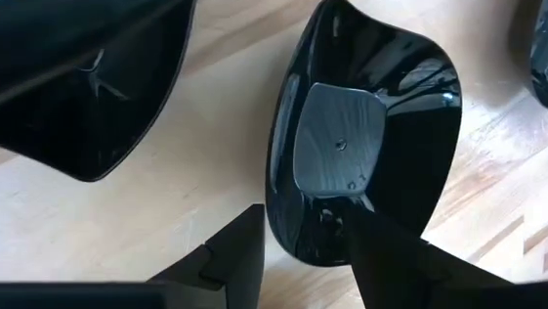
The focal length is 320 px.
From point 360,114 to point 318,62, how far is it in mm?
25

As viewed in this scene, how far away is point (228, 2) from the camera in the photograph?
0.102 m

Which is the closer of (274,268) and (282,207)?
(282,207)

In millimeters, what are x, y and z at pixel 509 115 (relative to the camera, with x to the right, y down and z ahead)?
(135, -22, 178)

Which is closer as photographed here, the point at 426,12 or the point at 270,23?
the point at 270,23

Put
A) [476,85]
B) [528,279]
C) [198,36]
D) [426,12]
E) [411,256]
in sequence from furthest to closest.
[528,279] > [476,85] > [426,12] > [198,36] > [411,256]

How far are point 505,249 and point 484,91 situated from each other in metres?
0.134

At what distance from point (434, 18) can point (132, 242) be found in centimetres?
15.2

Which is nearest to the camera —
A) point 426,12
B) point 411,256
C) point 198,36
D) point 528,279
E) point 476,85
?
point 411,256

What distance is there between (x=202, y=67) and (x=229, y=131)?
0.078 ft

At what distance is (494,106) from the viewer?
0.171m

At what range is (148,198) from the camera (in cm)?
11.1

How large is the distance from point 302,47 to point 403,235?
0.060 m

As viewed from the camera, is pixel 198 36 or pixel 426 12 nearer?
pixel 198 36

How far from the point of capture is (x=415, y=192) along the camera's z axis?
12.3 cm

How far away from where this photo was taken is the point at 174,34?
0.304 ft

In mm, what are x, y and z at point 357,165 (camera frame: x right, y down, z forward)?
(30, 4, 115)

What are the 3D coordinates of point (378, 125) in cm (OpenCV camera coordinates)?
(3.8, -1.0, 11.4)

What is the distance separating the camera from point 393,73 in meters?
0.108

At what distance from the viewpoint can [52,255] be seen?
0.340 ft

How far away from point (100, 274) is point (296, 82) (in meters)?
0.096

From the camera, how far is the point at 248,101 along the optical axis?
4.53 inches

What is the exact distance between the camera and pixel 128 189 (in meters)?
0.107
